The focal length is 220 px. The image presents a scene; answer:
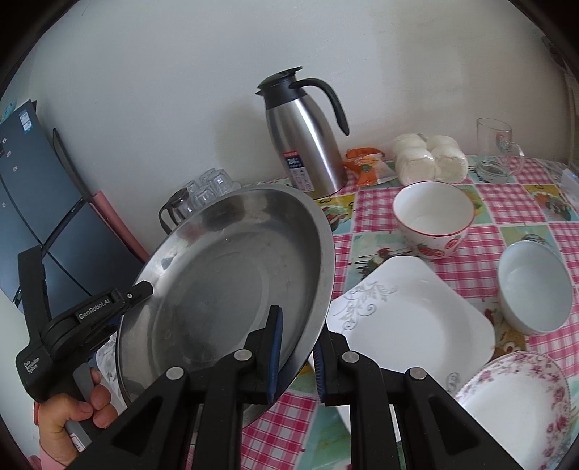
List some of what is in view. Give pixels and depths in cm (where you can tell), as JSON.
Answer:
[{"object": "floral bowl", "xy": [521, 409]}, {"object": "steel thermos jug", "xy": [307, 145], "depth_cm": 38.5}, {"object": "pale blue bowl", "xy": [531, 285]}, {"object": "white square plate", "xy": [408, 317], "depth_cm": 21.5}, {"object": "glass mug", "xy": [499, 145]}, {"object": "strawberry-patterned bowl", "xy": [432, 217], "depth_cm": 28.4}]

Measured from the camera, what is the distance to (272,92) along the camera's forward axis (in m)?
0.331

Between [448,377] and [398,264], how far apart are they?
14.3 cm

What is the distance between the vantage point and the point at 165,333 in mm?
181

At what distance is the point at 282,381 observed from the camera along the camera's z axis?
8.6cm

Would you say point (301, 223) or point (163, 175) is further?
point (163, 175)

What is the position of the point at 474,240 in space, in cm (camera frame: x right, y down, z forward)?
(25.8, -2.1, 24.0)

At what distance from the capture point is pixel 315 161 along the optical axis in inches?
15.99

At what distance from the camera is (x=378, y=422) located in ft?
0.146

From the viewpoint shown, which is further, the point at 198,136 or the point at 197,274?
the point at 198,136

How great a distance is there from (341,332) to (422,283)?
4.27 inches

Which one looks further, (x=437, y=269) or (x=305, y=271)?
(x=437, y=269)

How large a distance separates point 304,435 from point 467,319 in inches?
7.95

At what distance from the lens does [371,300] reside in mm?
245

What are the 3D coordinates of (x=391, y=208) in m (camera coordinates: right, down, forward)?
(0.167, -0.079, 0.350)

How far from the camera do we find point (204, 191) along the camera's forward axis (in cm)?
54.7

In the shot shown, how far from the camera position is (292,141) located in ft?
1.264

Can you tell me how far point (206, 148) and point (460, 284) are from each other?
75.5cm
